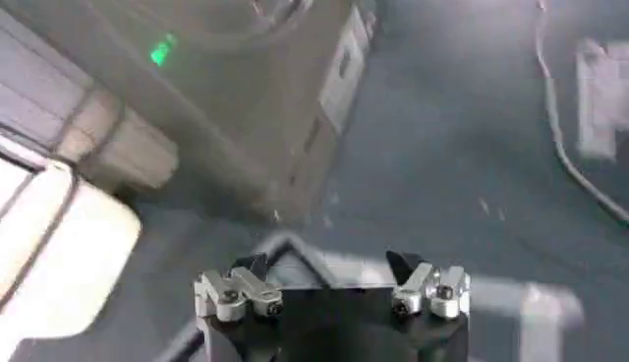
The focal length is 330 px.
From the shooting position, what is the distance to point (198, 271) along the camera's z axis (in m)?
0.703

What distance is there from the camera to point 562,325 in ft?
1.447
